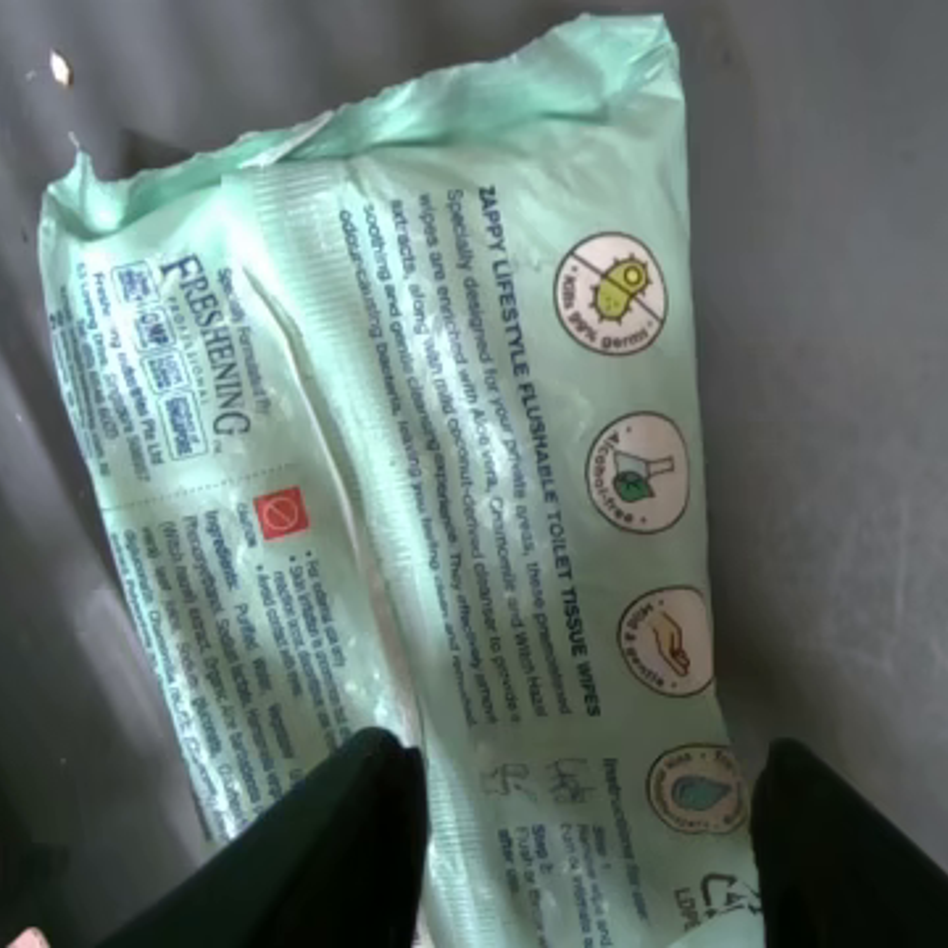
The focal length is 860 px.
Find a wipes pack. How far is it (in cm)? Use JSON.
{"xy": [425, 451], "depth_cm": 9.8}
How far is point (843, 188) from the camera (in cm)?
11.4
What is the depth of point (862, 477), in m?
0.120
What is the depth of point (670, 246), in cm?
9.6
